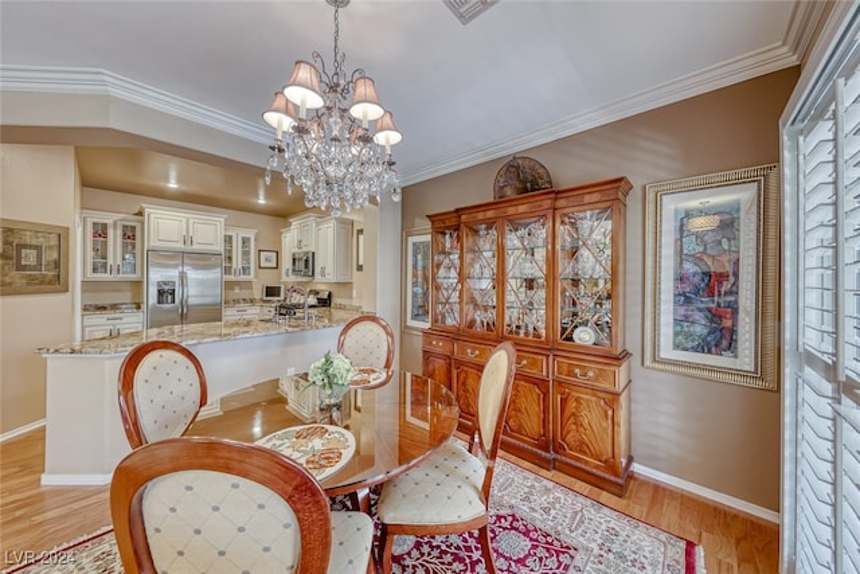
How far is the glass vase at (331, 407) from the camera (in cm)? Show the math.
Edges: (334, 383), (334, 425)
Actual size ≈ 22.1 cm
Apparent size = 425 − 383 = 42 px
Focal length ≈ 330 px
Depth = focal length × actual size ÷ apparent size = 330 × 22.1 ÷ 42 = 173.6 cm
